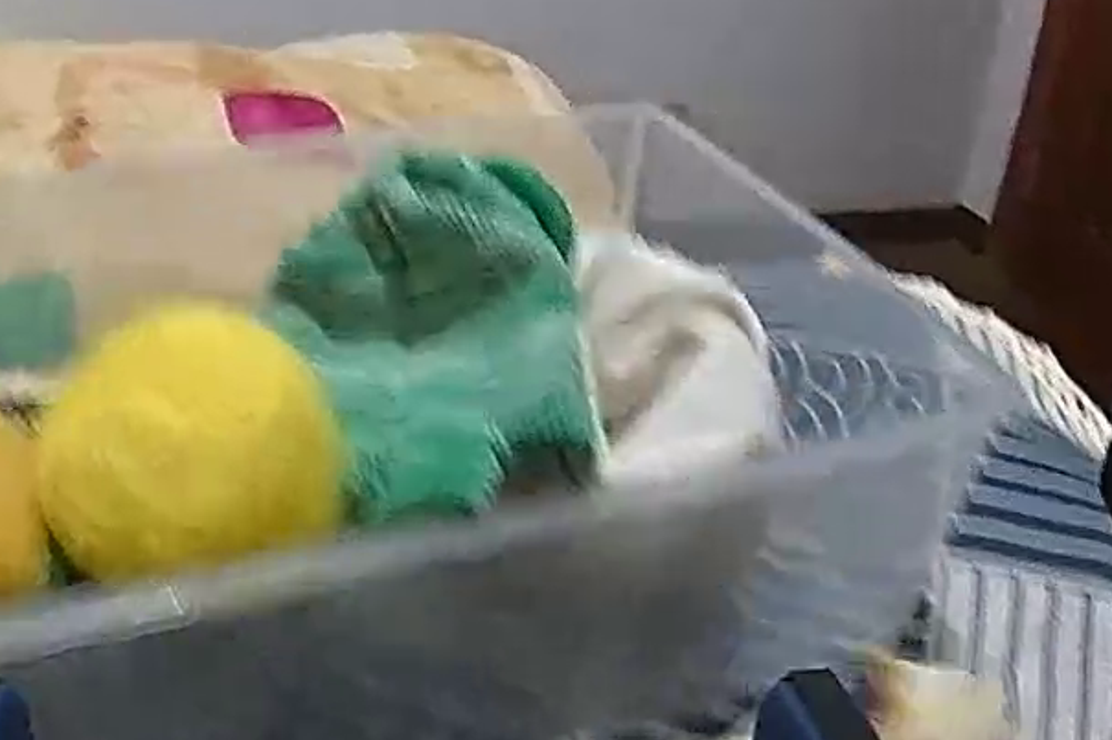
If air were blown at the yellow felt ball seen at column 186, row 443 from the photo's middle outward, which way would the yellow felt ball be pushed, right or left?
[A] left [B] right
[A] left
For the yellow felt ball to be deleted by the crop, which half of the frame should be trimmed off, left or right?
[A] right [B] left
[B] left
